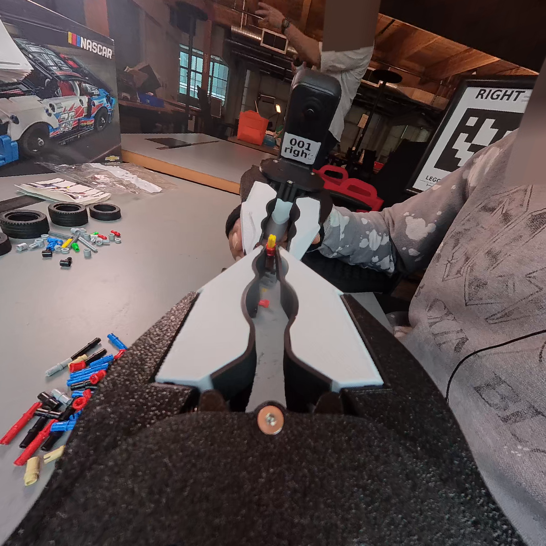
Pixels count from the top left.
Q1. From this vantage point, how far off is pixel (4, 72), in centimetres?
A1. 29.2

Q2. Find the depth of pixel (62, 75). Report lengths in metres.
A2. 0.432

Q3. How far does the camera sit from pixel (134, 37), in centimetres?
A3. 346.3

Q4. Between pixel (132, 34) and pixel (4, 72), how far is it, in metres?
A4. 4.892

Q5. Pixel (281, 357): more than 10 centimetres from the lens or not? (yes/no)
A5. yes

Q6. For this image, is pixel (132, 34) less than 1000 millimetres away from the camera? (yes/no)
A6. no

